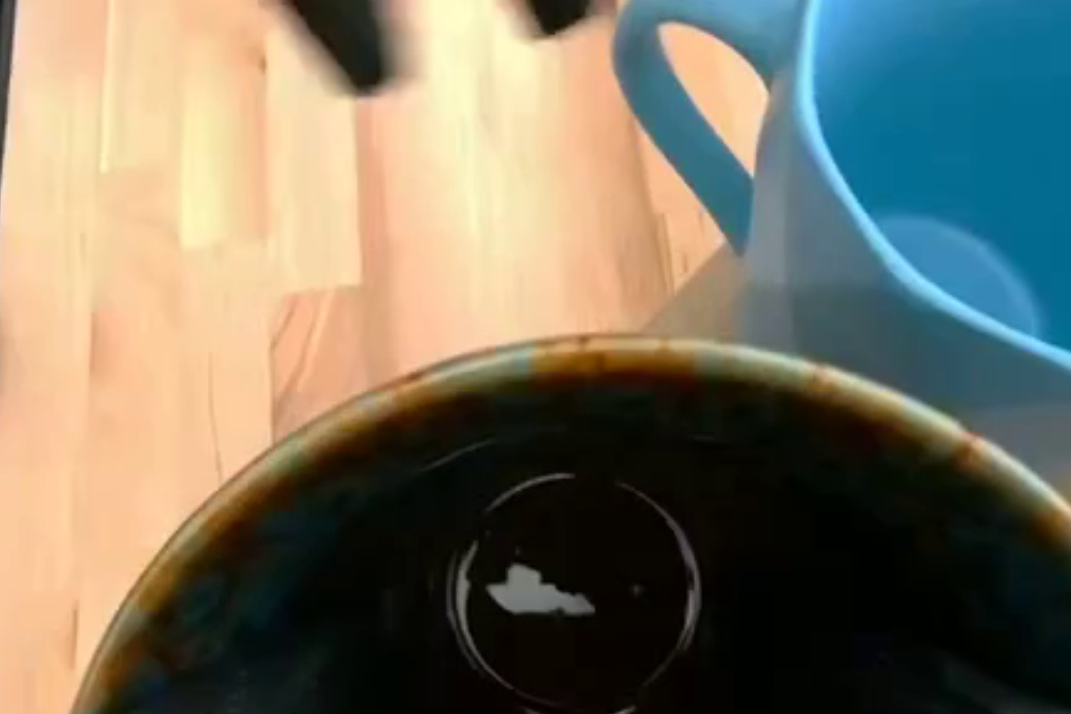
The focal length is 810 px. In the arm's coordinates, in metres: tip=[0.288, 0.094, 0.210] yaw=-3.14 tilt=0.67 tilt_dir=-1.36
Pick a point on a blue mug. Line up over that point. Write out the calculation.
Blue mug: pixel (1005, 219)
Spot straight below the gripper: (606, 648)
Error right in the picture: about 0.093 m
Error up in the picture: about 0.084 m
Picture right, in the arm's axes = (cos(yaw), sin(yaw)) = (cos(-3.14), sin(-3.14)) = (-1.000, -0.002)
Picture up, in the arm's axes = (-sin(yaw), cos(yaw)) = (0.002, -1.000)
Move = error right * picture right + error up * picture up = 0.093 * (-1.000, -0.002) + 0.084 * (0.002, -1.000) = (-0.093, -0.084) m
New position = tip + move = (0.288, 0.094) + (-0.093, -0.084) = (0.195, 0.010) m
Distance to move = sqrt((-0.093)^2 + (-0.084)^2) = 0.125 m
Lined up to begin with (within 0.02 m)? 0.125 >= 0.02, so no
